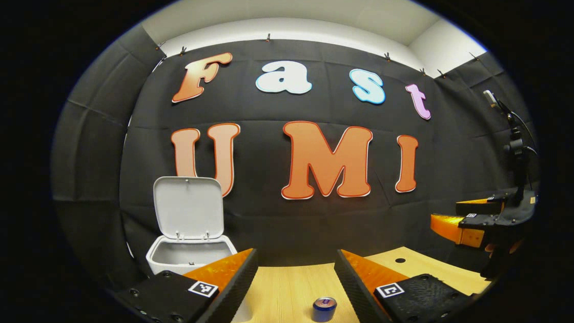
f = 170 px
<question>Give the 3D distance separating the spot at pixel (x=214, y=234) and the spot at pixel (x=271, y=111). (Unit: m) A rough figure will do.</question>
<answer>about 0.55 metres</answer>
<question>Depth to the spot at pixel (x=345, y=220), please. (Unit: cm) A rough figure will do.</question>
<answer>about 64 centimetres</answer>
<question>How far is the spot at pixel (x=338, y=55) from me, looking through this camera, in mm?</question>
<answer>about 714 millimetres</answer>
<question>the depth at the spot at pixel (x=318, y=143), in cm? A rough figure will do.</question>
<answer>about 62 centimetres</answer>
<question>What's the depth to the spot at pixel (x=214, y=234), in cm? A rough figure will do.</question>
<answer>about 43 centimetres</answer>
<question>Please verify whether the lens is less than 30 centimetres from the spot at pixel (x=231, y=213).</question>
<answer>no</answer>
